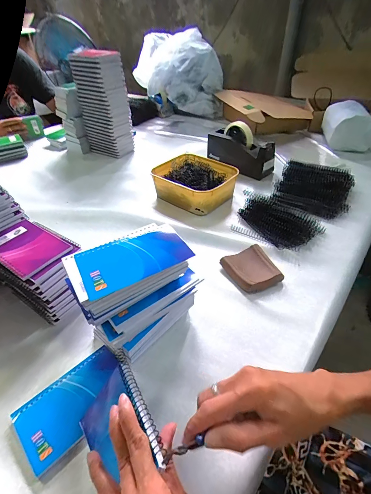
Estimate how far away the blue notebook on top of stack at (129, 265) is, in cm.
32.7
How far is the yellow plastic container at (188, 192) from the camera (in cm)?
69.4
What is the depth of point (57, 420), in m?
0.324
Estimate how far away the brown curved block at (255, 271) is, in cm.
48.8
